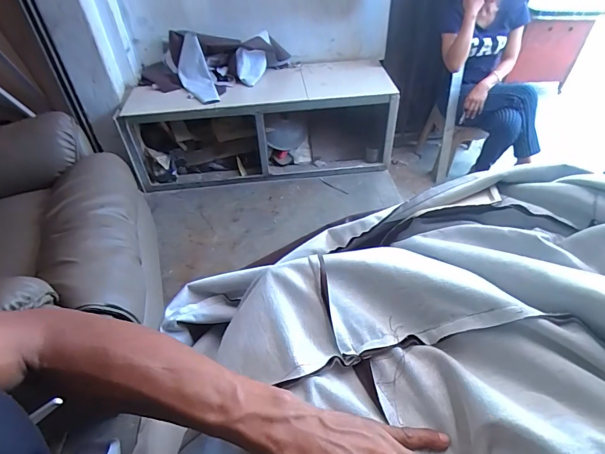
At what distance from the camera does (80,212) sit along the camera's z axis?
1.010m

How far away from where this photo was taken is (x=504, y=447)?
31.0 centimetres

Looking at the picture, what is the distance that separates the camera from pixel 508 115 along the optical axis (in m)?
1.690

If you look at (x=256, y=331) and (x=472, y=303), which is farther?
(x=256, y=331)

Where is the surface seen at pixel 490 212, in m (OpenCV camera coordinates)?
(0.265, -0.020, 0.532)

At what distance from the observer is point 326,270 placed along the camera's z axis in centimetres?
47.3

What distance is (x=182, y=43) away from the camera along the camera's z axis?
162.4cm

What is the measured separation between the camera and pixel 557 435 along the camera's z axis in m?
0.296

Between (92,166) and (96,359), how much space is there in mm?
999

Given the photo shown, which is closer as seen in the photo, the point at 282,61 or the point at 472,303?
the point at 472,303

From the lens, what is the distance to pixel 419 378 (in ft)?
1.240

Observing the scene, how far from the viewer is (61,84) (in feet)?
5.097

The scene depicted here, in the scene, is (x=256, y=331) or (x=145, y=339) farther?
(x=256, y=331)

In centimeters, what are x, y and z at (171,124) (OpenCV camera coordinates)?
(-59.1, -46.0, 170.0)

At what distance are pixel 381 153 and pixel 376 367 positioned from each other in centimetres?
154.4

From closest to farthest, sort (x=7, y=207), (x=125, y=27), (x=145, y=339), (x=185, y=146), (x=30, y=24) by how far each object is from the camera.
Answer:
(x=145, y=339) < (x=7, y=207) < (x=30, y=24) < (x=125, y=27) < (x=185, y=146)

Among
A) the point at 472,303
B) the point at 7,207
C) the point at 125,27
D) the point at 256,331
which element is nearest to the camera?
the point at 472,303

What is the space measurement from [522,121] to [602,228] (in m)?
1.486

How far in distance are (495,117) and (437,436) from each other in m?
1.712

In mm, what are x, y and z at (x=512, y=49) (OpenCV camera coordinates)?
(981, -828, 1760)

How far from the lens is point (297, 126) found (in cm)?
175.1

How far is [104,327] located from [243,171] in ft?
4.902

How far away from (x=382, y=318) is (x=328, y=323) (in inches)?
2.77
